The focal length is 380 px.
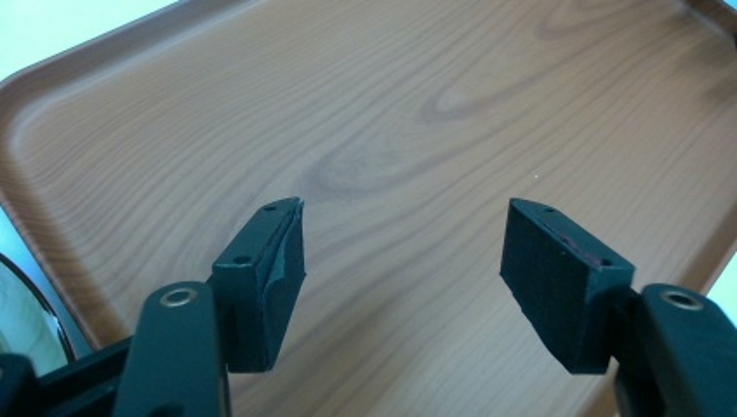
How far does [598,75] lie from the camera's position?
21.8 cm

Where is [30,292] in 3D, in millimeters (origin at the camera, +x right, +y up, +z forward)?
(-104, -26, 116)

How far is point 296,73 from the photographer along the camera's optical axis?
0.192 m

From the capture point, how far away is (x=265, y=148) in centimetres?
17.4

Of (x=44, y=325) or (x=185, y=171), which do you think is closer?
(x=44, y=325)

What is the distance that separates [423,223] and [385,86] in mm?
77

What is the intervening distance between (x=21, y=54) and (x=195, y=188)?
4.38 inches

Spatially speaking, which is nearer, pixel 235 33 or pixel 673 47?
pixel 235 33

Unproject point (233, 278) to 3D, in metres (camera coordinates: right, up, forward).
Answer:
(-0.025, -0.013, 0.071)

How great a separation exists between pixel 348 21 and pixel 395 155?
0.289 ft

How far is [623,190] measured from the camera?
19.0 cm

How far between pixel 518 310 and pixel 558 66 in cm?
14.5

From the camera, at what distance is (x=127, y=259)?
0.148m

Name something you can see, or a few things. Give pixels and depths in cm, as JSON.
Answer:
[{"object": "curved lip", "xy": [26, 209], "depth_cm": 14.7}]

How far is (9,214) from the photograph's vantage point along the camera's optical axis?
140mm

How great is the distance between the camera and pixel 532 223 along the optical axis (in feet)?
0.288

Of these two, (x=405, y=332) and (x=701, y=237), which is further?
(x=701, y=237)

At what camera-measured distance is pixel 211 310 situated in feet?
0.212
